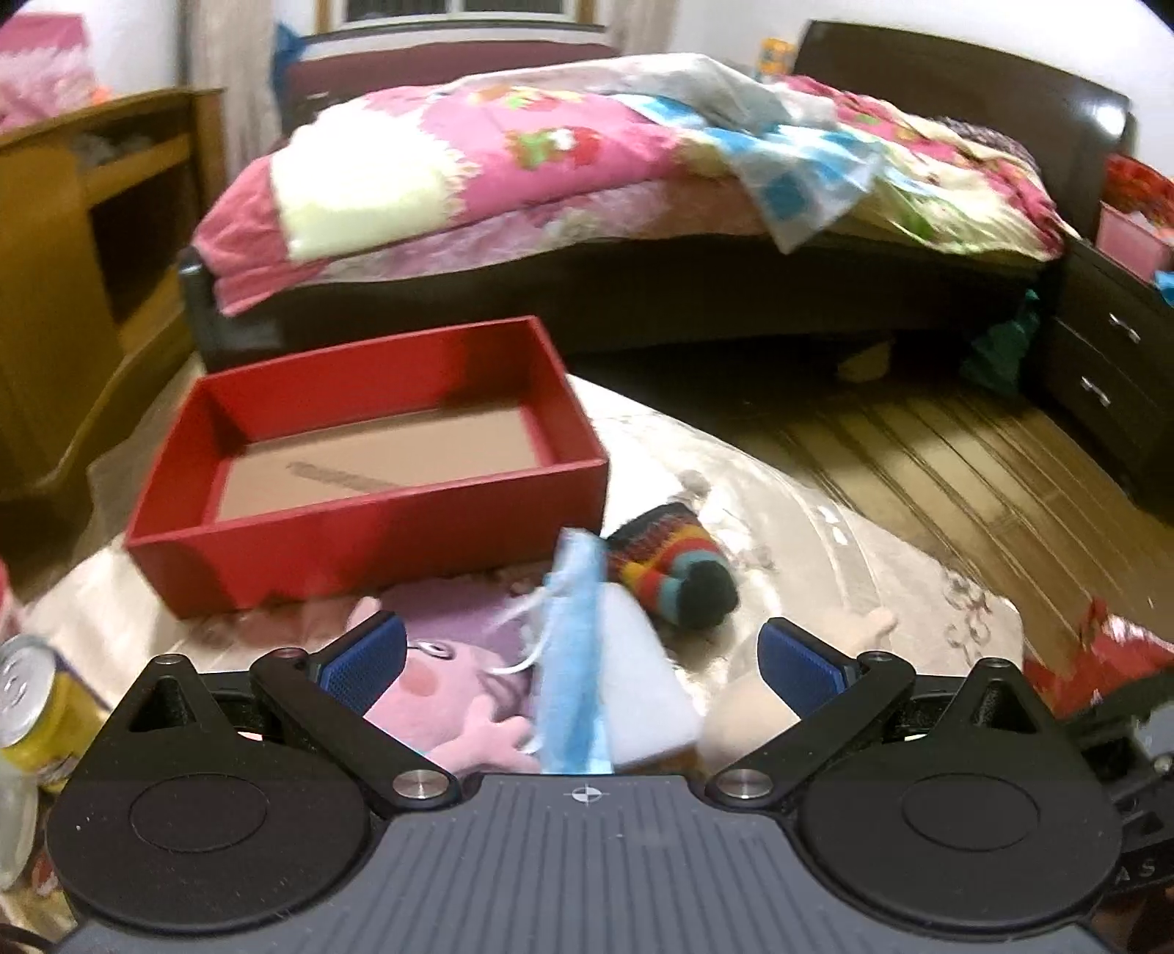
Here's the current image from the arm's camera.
### Does moving the striped knitted sock at pixel (x=672, y=566) rightward, as the camera sees it, eat into the gap between it and the flat pink plush pig?
no

### If a person looks straight into the lens, is the flat pink plush pig on their right side relative to the striped knitted sock at pixel (x=672, y=566)?
yes

